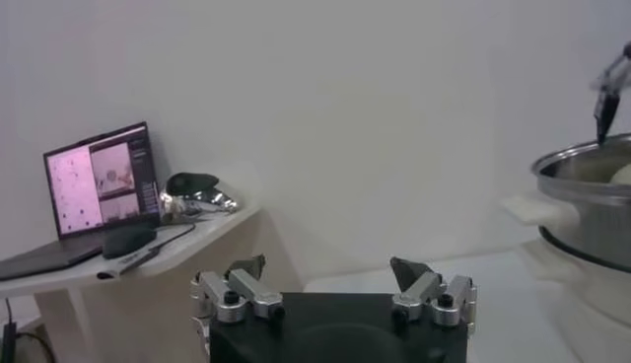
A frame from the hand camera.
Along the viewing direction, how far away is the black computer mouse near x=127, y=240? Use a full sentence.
The camera depth at the black computer mouse near x=127, y=240 is 57.6 cm.
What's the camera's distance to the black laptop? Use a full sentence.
Relative to the camera, the black laptop sits at a depth of 87.2 cm.
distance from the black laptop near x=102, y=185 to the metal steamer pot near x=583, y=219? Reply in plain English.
Straight-line distance, the black laptop near x=102, y=185 to the metal steamer pot near x=583, y=219: 100.8 cm.
